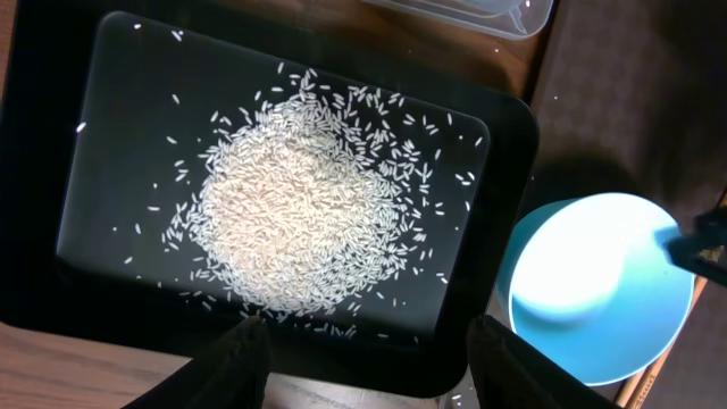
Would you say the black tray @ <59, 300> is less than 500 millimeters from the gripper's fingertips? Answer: Yes
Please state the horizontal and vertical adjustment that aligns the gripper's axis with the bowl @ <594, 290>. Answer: 167 millimeters right, 101 millimeters down
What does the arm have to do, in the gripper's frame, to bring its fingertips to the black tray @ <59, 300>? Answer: 179 millimeters left, 72 millimeters down, 96 millimeters forward
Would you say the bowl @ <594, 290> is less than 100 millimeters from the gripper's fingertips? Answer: No
